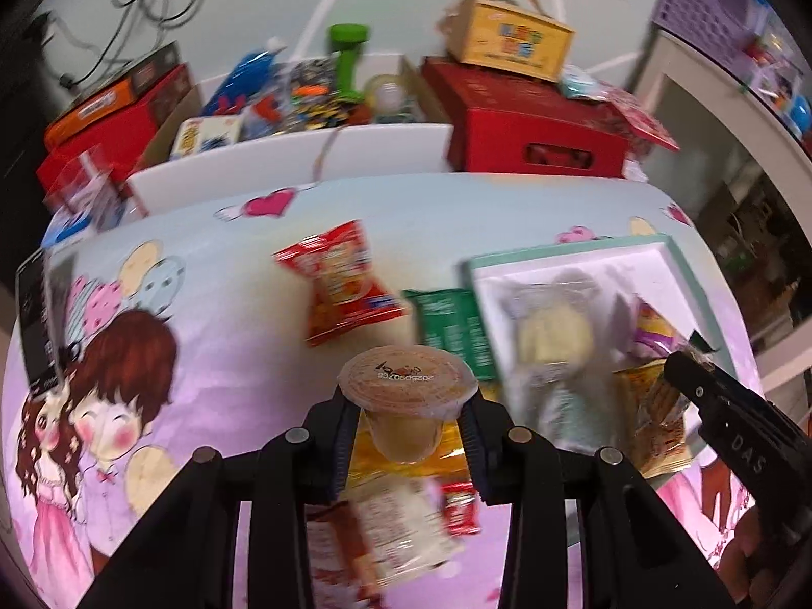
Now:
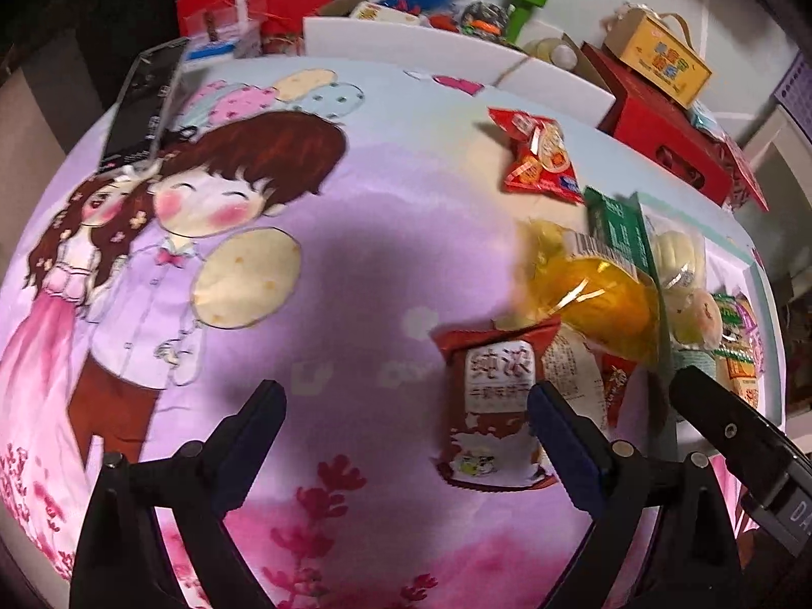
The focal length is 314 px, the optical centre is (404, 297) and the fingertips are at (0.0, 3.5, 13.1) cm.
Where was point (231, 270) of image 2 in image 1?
[140, 484]
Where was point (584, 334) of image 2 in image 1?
[409, 475]
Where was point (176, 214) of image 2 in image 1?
[93, 441]
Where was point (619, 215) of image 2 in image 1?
[445, 313]
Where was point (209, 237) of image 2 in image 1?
[119, 458]
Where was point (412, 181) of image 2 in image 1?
[235, 363]
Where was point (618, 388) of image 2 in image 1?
[462, 507]
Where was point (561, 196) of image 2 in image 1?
[376, 317]
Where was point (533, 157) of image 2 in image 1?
[322, 303]
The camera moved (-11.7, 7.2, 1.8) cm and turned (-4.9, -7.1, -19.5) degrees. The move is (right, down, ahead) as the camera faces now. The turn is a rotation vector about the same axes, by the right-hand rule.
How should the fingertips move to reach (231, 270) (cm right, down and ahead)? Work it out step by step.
Match in image 1: (140, 484)
Lens distortion: too large to triangulate
Depth by eye ≈ 16.0 cm
Right of the camera ≈ -9.9 cm
Down from the camera ≈ -1.6 cm
From the fingertips = (right, down, depth) - fingertips = (-9.9, -1.6, 16.0) - (0.0, 3.5, 13.1) = (-9.9, -5.1, 2.9) cm
If I closed now, would that point be between the fingertips? no
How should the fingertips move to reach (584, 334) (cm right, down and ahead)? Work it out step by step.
Match in image 1: (409, 475)
Lens distortion: too large to triangulate
Depth by eye ≈ 16.4 cm
Right of the camera ≈ 10.7 cm
Down from the camera ≈ 2.2 cm
From the fingertips = (right, down, depth) - fingertips = (10.7, 2.2, 16.4) - (0.0, 3.5, 13.1) = (10.7, -1.3, 3.3) cm
If I closed now, would that point be between the fingertips? no
